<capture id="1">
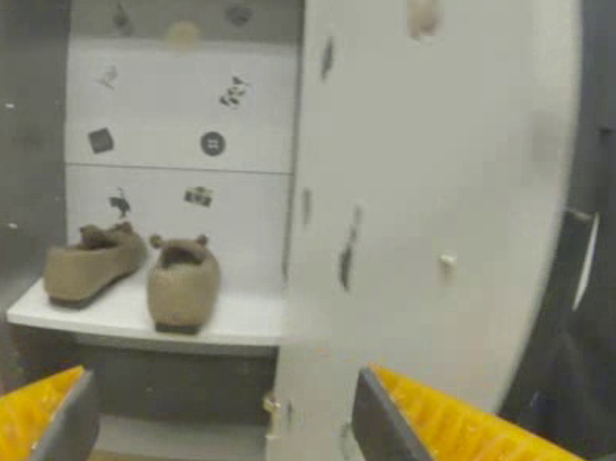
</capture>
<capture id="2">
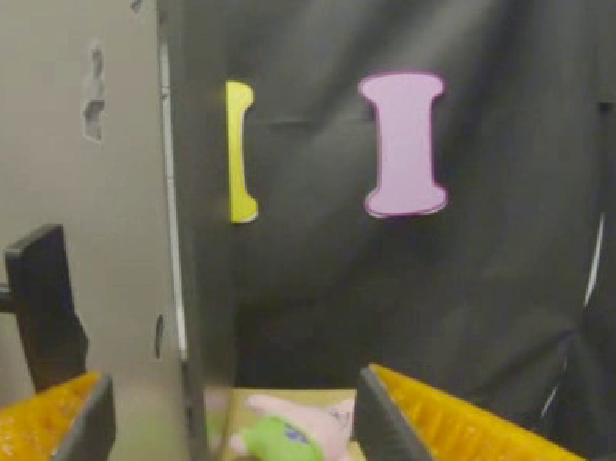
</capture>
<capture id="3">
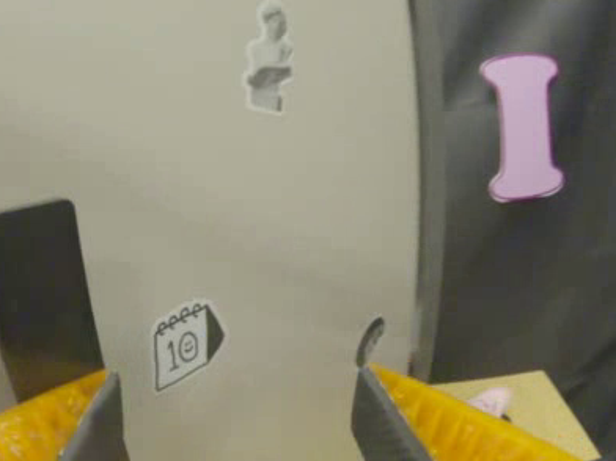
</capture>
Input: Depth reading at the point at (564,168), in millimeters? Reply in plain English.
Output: It's about 887 millimeters away.
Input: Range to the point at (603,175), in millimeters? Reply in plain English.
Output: Close to 885 millimeters.
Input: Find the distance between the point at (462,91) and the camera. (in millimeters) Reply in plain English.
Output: Approximately 853 millimeters.
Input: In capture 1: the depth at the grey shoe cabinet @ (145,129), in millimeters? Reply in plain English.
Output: It's about 737 millimeters away.
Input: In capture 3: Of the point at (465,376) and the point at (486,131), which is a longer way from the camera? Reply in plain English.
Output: That's the point at (465,376).
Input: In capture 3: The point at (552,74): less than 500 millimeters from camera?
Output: nope
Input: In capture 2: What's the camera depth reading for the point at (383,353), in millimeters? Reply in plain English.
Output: Somewhere near 1045 millimeters.
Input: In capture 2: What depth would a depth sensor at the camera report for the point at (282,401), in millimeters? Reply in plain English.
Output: It's about 761 millimeters away.
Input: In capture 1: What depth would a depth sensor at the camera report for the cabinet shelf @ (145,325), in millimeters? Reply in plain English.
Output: It's about 548 millimeters away.
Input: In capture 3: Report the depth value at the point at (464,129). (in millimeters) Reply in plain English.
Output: Somewhere near 871 millimeters.
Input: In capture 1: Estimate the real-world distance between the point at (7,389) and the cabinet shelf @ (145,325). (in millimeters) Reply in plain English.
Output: About 214 millimeters, straight-line.
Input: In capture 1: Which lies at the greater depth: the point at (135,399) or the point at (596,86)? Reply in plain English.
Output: The point at (596,86) is further away.
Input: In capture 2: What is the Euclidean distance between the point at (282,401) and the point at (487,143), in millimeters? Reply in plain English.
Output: Just about 631 millimeters.
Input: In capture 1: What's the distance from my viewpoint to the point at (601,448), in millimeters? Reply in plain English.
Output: That's 977 millimeters.
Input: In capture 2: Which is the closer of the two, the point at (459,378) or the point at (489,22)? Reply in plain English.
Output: The point at (489,22) is closest.
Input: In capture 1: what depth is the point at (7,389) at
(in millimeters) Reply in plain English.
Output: Looks like 531 millimeters.
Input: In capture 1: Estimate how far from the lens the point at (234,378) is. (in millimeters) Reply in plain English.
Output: 765 millimeters.
